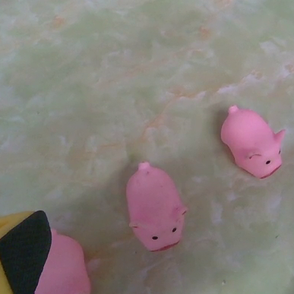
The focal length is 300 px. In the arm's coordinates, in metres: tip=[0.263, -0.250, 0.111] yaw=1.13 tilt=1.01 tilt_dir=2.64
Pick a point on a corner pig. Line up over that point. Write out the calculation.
Corner pig: at (66, 275)
Going straight down, the gripper lands at: (173, 236)
Error right in the picture ≈ -0.054 m
Error up in the picture ≈ -0.020 m
Picture right, in the arm's axes = (cos(yaw), sin(yaw)) = (cos(1.13), sin(1.13)) = (0.427, 0.904)
Picture up, in the arm's axes = (-sin(yaw), cos(yaw)) = (-0.904, 0.427)
Move = error right × picture right + error up × picture up = -0.054 × (0.427, 0.904) + (-0.020) × (-0.904, 0.427) = (-0.005, -0.057) m
New position = tip + move = (0.263, -0.250) + (-0.005, -0.057) = (0.258, -0.307) m
Length of the move = √((-0.005)² + (-0.057)²) = 0.057 m
Lined up already (within 0.02 m)? 0.057 ≥ 0.02, so no
